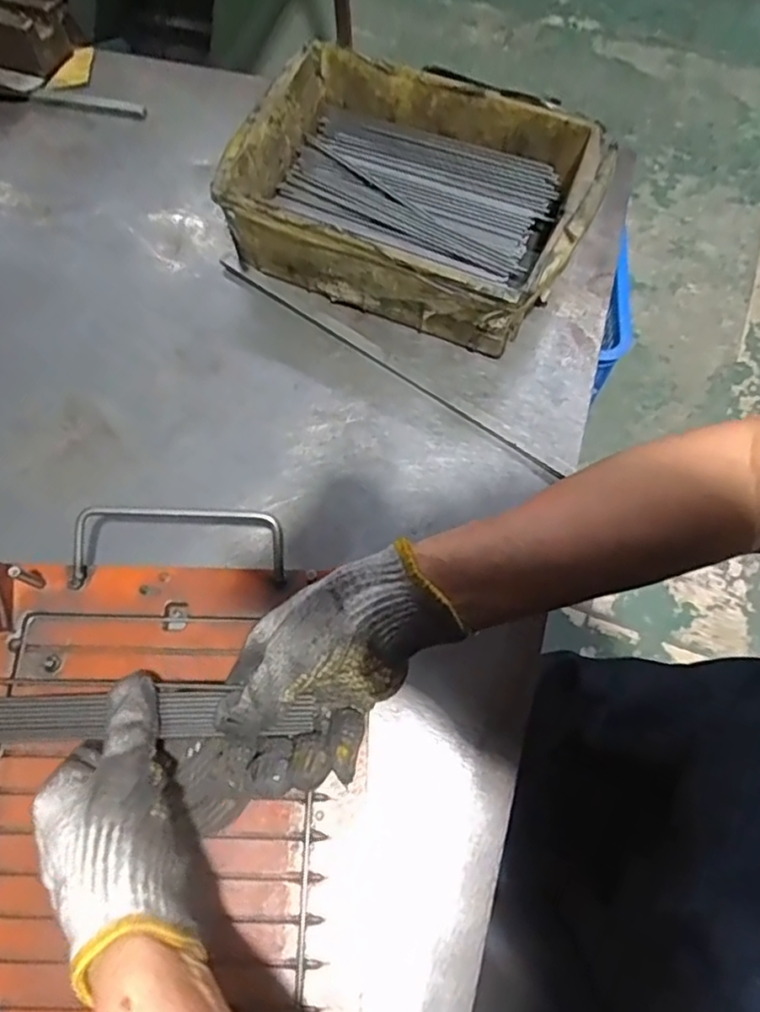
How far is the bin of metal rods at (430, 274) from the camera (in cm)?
49.7
